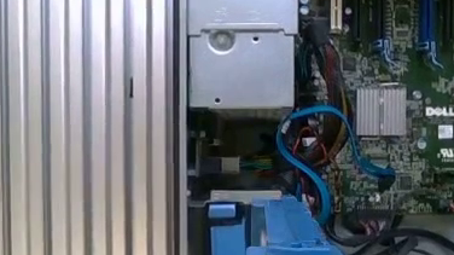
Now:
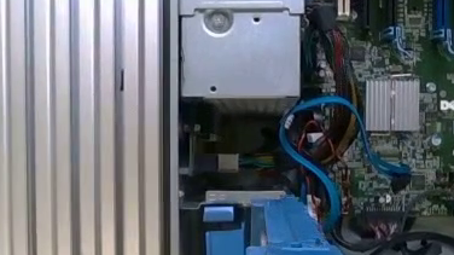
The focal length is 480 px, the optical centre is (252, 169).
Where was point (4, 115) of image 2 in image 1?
[21, 120]
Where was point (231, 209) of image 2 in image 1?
[233, 207]
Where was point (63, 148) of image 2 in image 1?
[76, 151]
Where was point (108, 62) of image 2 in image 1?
[118, 71]
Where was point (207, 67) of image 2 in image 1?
[212, 81]
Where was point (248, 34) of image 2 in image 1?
[248, 52]
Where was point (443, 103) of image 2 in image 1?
[428, 109]
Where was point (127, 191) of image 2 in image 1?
[136, 191]
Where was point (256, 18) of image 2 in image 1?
[255, 38]
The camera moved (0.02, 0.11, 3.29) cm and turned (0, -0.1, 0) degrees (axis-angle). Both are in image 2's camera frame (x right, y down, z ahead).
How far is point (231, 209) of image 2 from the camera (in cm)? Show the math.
Match in image 1: (233, 207)
Lens distortion: small
Without the rotation = (233, 207) rotated by (0, 0.1, 0) degrees = (234, 207)
Shift in x = 234 - 231 = 3 px, too small to triangulate
Depth by eye ≈ 26.1 cm
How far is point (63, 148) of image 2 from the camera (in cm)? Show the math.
Match in image 1: (76, 151)
Lens distortion: small
Without the rotation = (76, 151) rotated by (0, 0.1, 0) degrees = (77, 151)
Shift in x = 77 - 63 = 14 px
Pixels from centre = 77 - 252 = -175 px
Depth = (focal length · move right - pixels from centre · move ahead) / shift = (480 · 0.02 - (-175) · 3.29) / 14 = (9.6 - (-575.75)) / 14 = 585.35 / 14 = 41.8 cm
